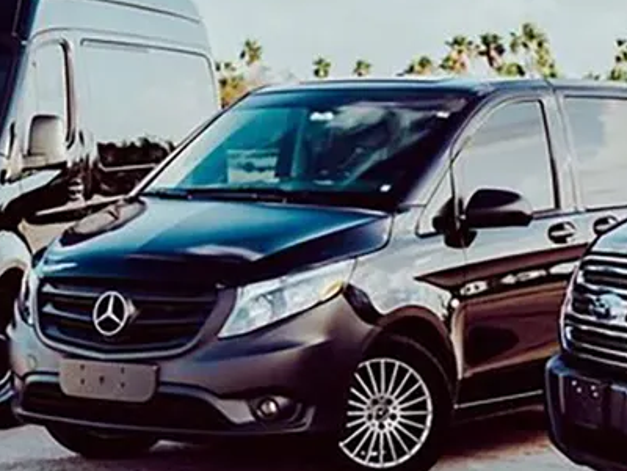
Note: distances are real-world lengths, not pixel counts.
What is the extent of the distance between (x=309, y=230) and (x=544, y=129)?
1.78 meters

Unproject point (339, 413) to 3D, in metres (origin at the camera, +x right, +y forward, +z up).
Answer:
(0.11, 9.15, -0.78)

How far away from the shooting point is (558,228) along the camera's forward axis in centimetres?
1050

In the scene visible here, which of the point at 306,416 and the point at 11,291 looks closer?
the point at 306,416

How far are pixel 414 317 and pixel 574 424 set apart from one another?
176cm

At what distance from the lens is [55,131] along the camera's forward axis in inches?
460

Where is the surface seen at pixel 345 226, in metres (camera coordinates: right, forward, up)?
(0.14, 9.40, 0.04)

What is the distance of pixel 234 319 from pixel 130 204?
1.48 meters

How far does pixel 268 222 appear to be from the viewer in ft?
31.3

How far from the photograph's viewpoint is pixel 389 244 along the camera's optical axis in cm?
944

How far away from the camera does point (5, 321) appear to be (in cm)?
1155

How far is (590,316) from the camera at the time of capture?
26.0 feet

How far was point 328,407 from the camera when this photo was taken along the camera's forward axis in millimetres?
9103

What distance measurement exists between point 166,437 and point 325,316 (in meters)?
0.86

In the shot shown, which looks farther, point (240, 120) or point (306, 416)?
point (240, 120)

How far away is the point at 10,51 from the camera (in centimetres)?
1182

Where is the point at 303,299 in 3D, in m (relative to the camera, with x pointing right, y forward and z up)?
(-0.04, 9.09, -0.28)

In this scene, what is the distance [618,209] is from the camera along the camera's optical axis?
1096 cm

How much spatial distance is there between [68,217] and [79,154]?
0.46m

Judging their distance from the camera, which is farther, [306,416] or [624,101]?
[624,101]

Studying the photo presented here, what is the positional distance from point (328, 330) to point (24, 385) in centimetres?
150
